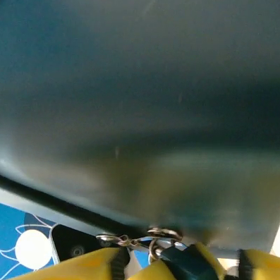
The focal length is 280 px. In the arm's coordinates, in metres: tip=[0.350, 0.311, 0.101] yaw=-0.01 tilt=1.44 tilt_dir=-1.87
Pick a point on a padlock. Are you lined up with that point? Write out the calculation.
Padlock: at (197, 279)
Going straight down, the gripper lands at: (181, 261)
Gap right in the image ≈ 0.005 m
Gap up in the image ≈ 0.005 m, ignoring height (the point only appears below the landing spot because of the viewpoint)
Image right, in the arm's axes = (cos(yaw), sin(yaw)) = (cos(-0.01), sin(-0.01)) = (1.000, -0.010)
Image up, in the arm's axes = (-sin(yaw), cos(yaw)) = (0.010, 1.000)
Move = gap right × image right + gap up × image up = 0.005 × (1.000, -0.010) + 0.005 × (0.010, 1.000) = (0.005, 0.005) m
Goal = tip + move = (0.350, 0.311) + (0.005, 0.005) = (0.355, 0.316) m
Length of the move = √(0.005² + 0.005²) = 0.007 m
Lined up (within 0.02 m)? 0.007 < 0.02, so yes
